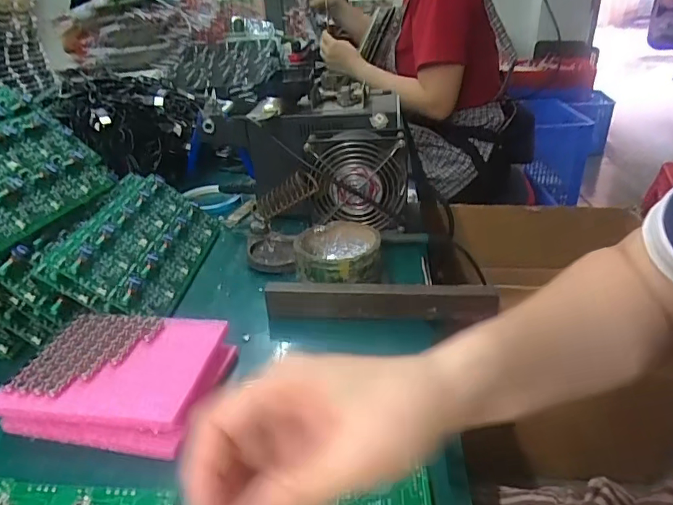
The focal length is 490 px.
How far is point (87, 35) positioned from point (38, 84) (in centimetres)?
51.1

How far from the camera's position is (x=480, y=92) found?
130.2 cm

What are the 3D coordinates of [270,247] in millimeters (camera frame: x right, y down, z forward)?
(-79, -6, 585)

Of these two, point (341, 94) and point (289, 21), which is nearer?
point (341, 94)

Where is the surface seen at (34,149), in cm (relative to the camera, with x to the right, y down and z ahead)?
(-30.6, -10.5, 49.7)

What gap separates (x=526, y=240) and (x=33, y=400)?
1.102 m

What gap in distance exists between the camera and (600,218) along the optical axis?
120.0 centimetres

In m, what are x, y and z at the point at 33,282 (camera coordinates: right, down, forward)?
(-0.261, 0.026, 0.423)

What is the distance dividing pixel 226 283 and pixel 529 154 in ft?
3.410

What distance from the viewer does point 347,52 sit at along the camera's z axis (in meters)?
1.147

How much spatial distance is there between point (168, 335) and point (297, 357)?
0.711 ft

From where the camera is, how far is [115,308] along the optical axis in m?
0.443

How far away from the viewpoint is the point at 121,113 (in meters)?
0.676

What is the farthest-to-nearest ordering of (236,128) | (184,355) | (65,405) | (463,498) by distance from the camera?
(236,128)
(184,355)
(65,405)
(463,498)

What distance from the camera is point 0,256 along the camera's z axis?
16.32 inches

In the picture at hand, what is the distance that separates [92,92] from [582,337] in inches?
26.46

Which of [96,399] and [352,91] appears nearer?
[96,399]

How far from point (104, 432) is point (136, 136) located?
467mm

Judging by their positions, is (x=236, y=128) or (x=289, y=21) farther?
(x=289, y=21)

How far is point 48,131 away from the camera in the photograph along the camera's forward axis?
1.712 feet

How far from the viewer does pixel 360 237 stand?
558 millimetres

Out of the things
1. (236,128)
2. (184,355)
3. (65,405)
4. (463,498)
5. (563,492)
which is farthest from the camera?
(236,128)

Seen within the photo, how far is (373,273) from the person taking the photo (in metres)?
0.501
